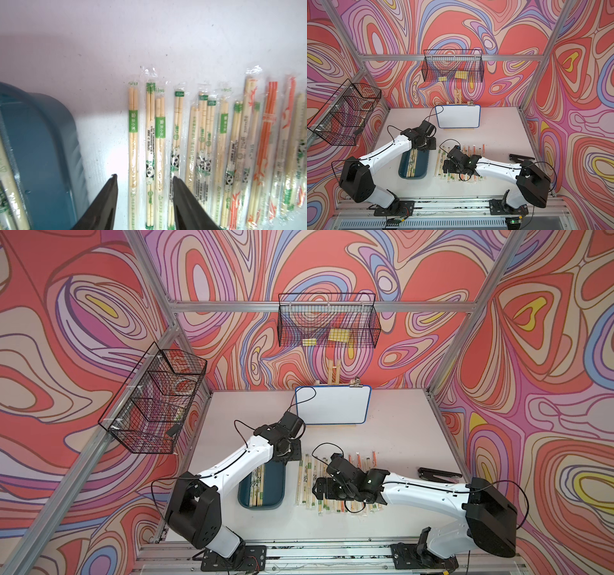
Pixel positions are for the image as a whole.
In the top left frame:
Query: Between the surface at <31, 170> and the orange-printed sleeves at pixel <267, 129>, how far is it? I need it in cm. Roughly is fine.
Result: 32
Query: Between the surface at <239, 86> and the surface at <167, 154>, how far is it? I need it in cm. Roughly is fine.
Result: 13
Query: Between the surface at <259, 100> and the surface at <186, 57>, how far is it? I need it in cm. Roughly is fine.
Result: 12
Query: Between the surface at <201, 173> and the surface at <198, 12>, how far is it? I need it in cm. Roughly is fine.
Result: 20
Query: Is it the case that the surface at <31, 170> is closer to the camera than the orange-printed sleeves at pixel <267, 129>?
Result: yes
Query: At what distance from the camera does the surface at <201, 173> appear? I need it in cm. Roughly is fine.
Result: 19
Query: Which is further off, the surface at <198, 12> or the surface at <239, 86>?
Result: surface at <239, 86>
